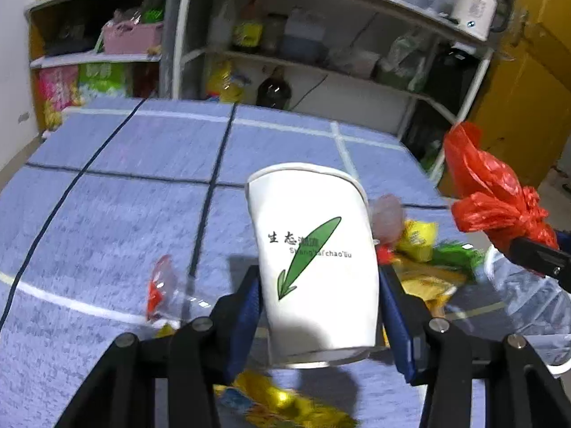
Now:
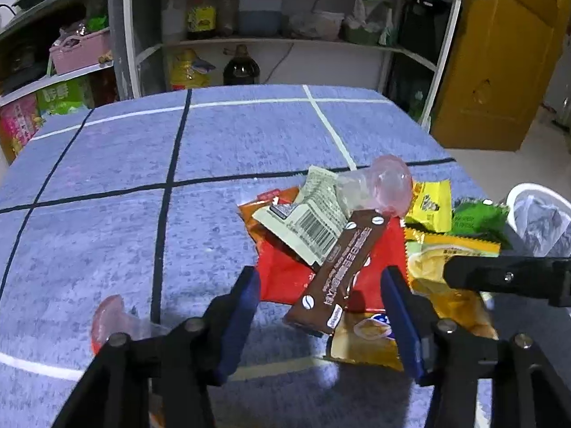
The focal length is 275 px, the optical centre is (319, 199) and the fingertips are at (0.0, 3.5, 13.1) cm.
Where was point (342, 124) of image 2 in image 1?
[360, 162]
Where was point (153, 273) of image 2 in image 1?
[193, 248]
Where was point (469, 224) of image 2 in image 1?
[446, 260]
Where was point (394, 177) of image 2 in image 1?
[390, 213]
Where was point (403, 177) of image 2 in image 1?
[397, 214]
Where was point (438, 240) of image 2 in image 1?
[418, 266]
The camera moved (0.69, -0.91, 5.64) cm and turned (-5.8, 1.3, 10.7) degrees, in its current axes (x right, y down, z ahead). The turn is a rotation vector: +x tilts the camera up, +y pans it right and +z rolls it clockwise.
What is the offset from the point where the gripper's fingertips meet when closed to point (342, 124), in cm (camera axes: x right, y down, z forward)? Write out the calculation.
In image 1: (360, 162)
Lens distortion: small
Corrected for the turn = (360, 162) rotated by (5.8, -1.3, -10.7) degrees = (344, 127)
Disparity in y = 127 − 124 = 3 px, too small to triangulate
Depth ≈ 31.3 cm
Right of the camera ≈ 2.8 cm
Down from the camera ≈ -8.8 cm
Offset = (right, down, depth) − fingertips = (2.8, -8.8, 31.3) − (0.0, 3.5, 13.1) = (2.8, -12.3, 18.2) cm
Would the fingertips close on that exact spot? no
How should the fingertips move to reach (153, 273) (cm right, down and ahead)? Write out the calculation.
In image 1: (193, 248)
Lens distortion: too large to triangulate
Depth ≈ 14.5 cm
Right of the camera ≈ -10.4 cm
Down from the camera ≈ 4.6 cm
Offset = (right, down, depth) − fingertips = (-10.4, 4.6, 14.5) − (0.0, 3.5, 13.1) = (-10.4, 1.1, 1.4) cm
Would the fingertips close on that exact spot? no
